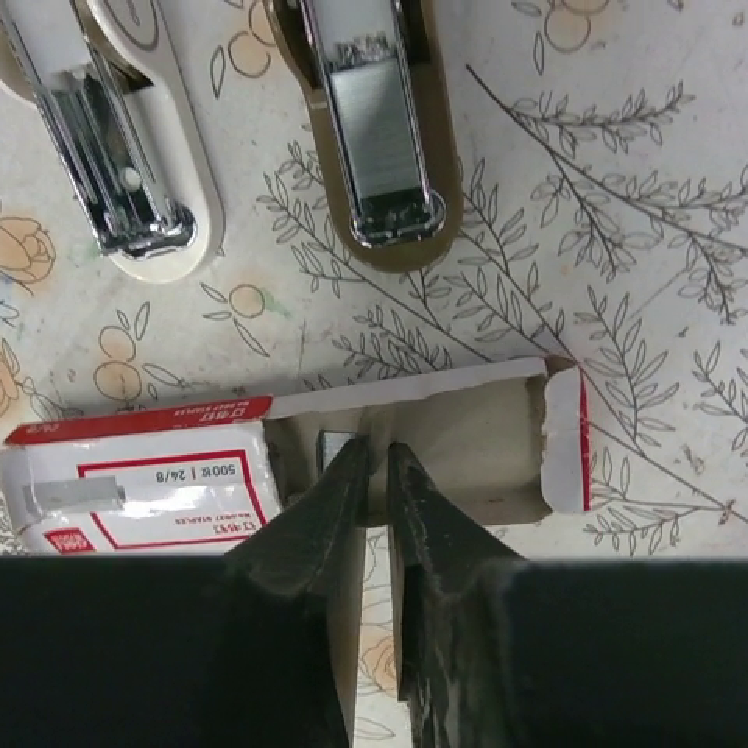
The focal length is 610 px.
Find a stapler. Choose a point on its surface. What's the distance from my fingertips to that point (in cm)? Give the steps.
Where the fingertips would meet: pixel (376, 457), depth ≈ 14.9 cm
Stapler: pixel (365, 61), depth ≈ 10.5 cm
Ahead = object depth − fingertip depth = 10.5 − 14.9 = -4.4 cm
Right of the fingertips ≈ -0.2 cm
Down from the fingertips ≈ -7.4 cm
Total distance = √(ahead² + right² + down²) = √((-4.4)² + (-0.2)² + (-7.4)²) = 8.6 cm
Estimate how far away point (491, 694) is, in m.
0.030
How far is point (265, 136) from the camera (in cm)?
12.9
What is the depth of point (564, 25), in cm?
11.5
